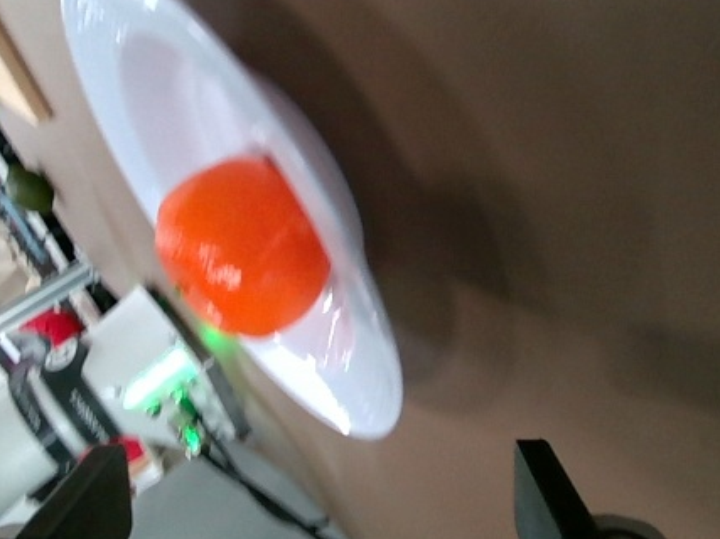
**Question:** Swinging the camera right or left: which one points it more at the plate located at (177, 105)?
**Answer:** Left.

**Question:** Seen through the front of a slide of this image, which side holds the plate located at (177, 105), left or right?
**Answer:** Left.

